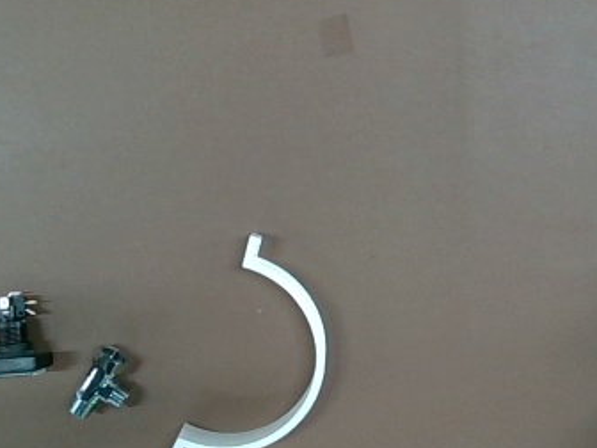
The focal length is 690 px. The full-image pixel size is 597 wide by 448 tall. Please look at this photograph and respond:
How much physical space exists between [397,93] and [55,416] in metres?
0.38

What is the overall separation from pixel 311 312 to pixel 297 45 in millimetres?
208

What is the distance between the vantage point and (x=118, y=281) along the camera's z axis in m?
0.56

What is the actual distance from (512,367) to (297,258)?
198mm

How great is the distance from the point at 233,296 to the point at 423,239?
0.16 metres

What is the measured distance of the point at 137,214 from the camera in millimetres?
557

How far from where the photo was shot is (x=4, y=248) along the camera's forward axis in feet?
1.86

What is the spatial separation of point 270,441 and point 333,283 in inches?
5.38

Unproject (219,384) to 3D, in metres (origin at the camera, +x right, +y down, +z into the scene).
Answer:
(-0.064, 0.132, 0.568)

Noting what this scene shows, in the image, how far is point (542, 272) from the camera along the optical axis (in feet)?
1.78

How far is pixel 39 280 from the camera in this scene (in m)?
0.57

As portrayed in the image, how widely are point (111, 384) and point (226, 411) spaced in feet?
0.31

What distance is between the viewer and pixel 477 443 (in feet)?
1.84

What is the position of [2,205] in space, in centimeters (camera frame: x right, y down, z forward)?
(-23.3, -1.4, 56.2)

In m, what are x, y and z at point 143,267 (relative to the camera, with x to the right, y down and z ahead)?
(-0.123, 0.035, 0.561)

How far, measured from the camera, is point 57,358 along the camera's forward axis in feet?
1.88

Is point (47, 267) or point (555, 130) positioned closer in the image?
point (555, 130)

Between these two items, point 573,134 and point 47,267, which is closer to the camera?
point 573,134

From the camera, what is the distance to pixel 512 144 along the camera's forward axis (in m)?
0.53

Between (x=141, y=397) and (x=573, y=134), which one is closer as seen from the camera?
(x=573, y=134)

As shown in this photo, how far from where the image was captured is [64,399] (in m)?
0.58
